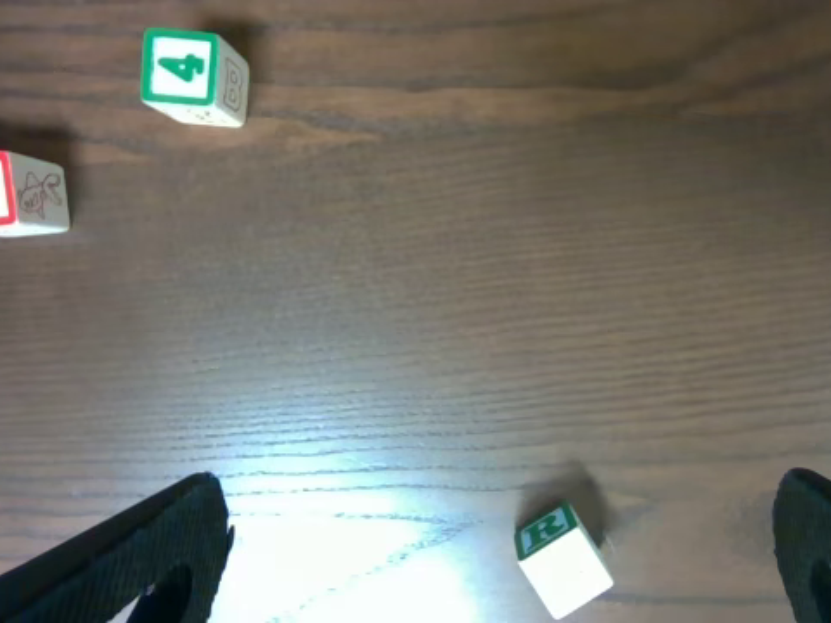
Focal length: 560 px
For the TCP to aim directly at the butterfly block @ [2, 187], the required in-plane correction is 19.5 centimetres left and 2.3 centimetres up.
Counting only the direction the gripper points, the butterfly block @ [2, 187] is ahead of the jaw tips by 14.8 centimetres.
